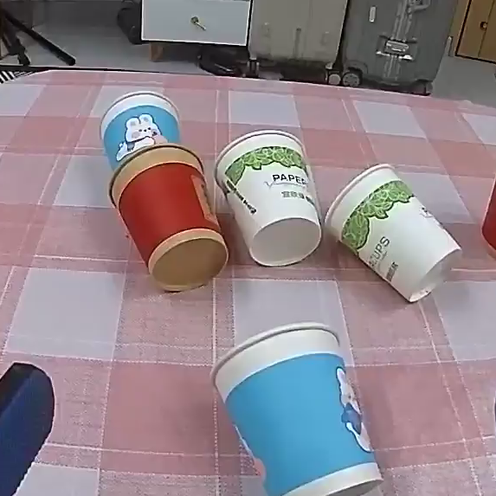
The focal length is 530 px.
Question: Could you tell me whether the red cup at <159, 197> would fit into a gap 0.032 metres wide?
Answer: no

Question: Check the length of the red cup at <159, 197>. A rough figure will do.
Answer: approx. 0.10 metres

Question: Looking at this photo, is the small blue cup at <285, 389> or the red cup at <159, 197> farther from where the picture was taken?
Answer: the red cup

